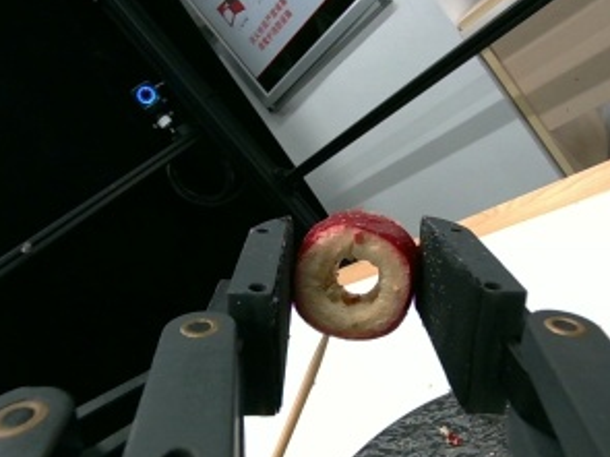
the spot at (1, 110) or the skewer at (298, 410) nearer camera = The skewer at (298, 410).
distance between the skewer at (298, 410) and the spot at (83, 127) = 1.32 meters.
the spot at (102, 313) distance from viewpoint = 1.31 meters.
the spot at (83, 127) vs the spot at (242, 170) nearer = The spot at (83, 127).
